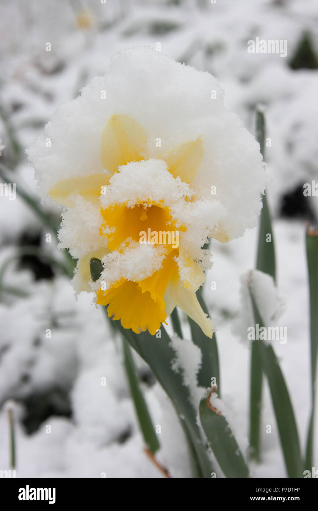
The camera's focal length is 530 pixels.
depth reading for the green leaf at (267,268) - 0.222 m.
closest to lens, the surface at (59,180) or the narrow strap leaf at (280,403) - The surface at (59,180).
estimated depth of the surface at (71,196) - 0.142 m.
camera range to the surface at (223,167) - 0.142 m.
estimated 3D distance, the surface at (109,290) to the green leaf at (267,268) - 0.101 m.
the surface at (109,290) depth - 0.141 m.
